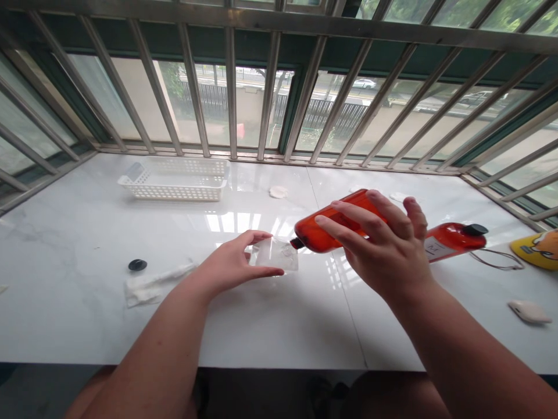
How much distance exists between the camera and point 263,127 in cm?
55.7

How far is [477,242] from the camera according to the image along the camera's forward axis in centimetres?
37.0

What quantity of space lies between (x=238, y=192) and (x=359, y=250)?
2.366 feet

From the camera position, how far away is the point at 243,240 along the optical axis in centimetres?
29.9

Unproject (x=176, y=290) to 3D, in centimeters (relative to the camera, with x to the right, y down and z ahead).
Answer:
(-14.2, 14.9, 23.7)

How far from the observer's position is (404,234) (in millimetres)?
215

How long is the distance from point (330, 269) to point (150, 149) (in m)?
0.745

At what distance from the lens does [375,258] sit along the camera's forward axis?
0.215 metres

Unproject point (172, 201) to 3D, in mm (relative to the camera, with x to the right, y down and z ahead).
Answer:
(-298, -30, 469)

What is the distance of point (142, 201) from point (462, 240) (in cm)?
72.1

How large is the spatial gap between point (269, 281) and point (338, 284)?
138 millimetres

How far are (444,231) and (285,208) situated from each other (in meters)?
0.803

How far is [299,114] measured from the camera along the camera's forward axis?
1.712 ft

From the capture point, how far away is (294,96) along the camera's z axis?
21.01 inches

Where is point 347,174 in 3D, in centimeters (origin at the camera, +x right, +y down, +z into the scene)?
(26.9, -18.9, 75.8)

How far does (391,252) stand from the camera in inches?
8.38

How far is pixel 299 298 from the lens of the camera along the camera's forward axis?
1.135 ft
